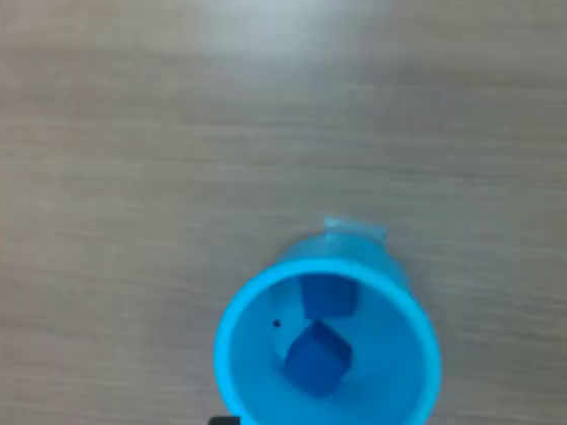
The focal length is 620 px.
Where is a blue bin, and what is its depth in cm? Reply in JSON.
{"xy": [229, 360], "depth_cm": 28.6}
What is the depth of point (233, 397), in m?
0.29
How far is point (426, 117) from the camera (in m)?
0.31
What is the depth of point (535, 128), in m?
0.31
